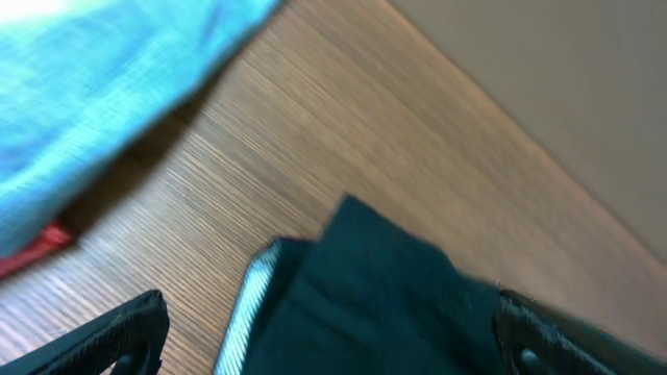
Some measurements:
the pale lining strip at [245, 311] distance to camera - 183 mm
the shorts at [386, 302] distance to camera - 221 mm
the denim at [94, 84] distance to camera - 172 mm
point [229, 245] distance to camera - 197 mm
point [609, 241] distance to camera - 353 mm
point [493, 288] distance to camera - 265 mm
